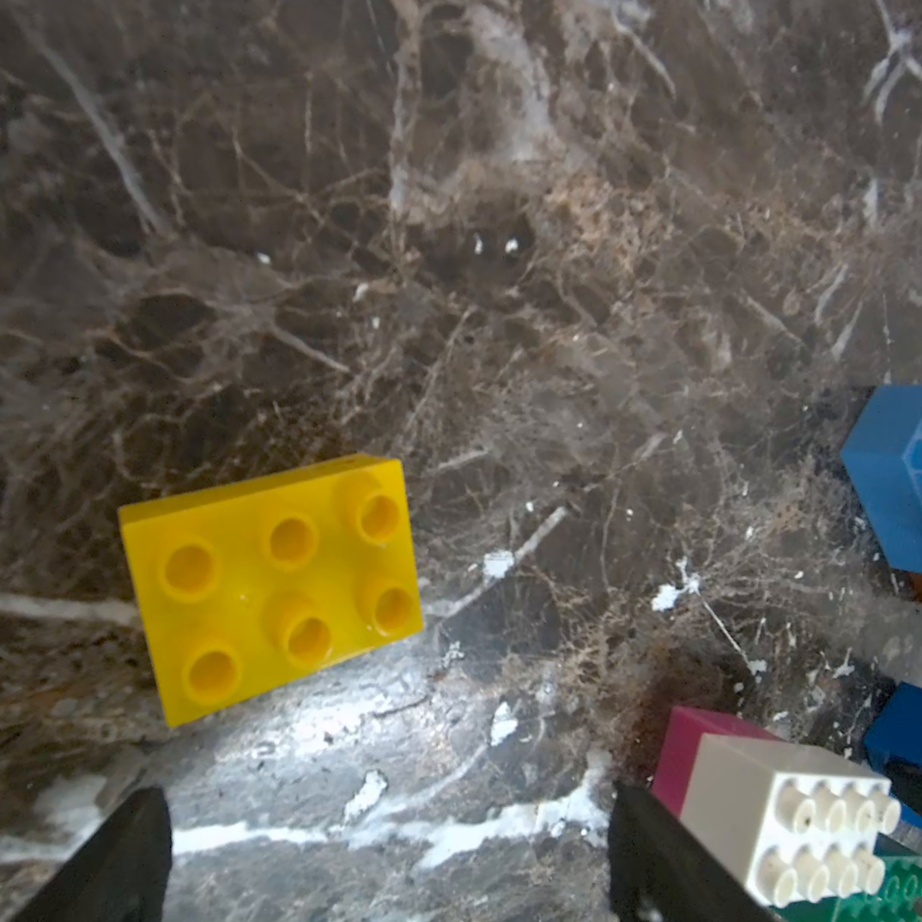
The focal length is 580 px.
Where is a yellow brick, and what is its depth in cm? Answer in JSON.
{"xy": [270, 564], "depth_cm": 9.5}
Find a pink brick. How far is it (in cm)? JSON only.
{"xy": [688, 721], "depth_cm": 16.6}
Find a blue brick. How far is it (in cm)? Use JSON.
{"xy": [906, 453], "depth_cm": 18.8}
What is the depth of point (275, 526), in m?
0.095
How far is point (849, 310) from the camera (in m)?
0.196
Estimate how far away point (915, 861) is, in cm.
22.7
